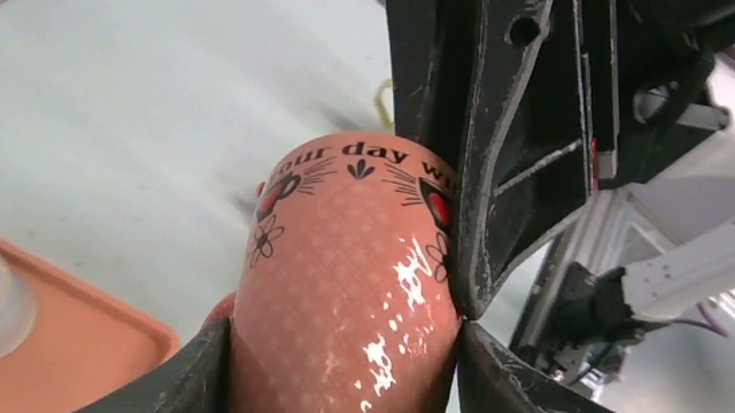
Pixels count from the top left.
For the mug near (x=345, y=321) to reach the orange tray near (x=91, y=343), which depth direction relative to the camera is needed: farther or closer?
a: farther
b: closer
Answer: a: farther
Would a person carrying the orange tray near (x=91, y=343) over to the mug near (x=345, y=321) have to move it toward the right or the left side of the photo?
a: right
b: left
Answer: a: right
